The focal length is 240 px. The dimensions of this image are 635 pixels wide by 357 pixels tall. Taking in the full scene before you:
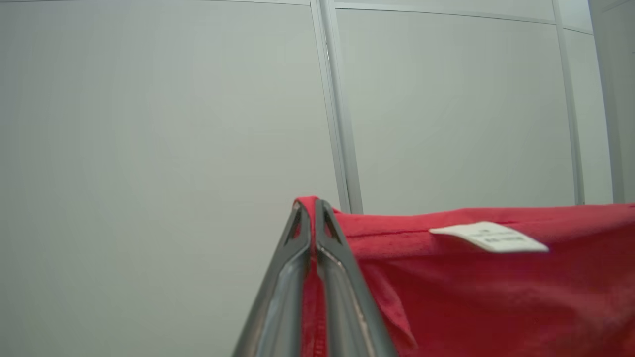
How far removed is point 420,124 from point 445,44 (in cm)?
28.6

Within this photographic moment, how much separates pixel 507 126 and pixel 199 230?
3.359 ft

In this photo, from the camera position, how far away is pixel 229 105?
0.58 meters

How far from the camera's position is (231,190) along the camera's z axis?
576 mm

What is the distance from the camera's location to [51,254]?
458 mm

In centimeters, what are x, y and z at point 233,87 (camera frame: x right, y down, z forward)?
(-20.0, -20.4, 58.5)

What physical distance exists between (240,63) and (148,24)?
0.21m

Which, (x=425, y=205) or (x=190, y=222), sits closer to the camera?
(x=190, y=222)

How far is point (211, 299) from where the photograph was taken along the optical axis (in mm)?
553

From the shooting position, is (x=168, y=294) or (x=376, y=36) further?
(x=376, y=36)

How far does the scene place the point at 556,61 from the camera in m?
0.93

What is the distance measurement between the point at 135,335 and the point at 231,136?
47.6 centimetres

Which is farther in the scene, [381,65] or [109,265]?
[381,65]

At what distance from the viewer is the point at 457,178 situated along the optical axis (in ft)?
2.56

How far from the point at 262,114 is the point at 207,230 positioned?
0.30 meters

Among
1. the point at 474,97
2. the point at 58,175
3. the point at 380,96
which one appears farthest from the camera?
the point at 474,97

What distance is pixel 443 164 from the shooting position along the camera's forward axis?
76.6 centimetres

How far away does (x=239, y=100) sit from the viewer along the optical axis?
0.59 meters

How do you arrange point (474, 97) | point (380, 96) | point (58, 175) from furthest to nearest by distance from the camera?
1. point (474, 97)
2. point (380, 96)
3. point (58, 175)

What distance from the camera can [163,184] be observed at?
1.742ft

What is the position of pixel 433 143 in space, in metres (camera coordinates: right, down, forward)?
(0.358, -0.091, 0.758)

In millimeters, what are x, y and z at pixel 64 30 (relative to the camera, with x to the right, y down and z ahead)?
(-531, -299, 477)

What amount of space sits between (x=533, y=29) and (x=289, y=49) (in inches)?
38.20
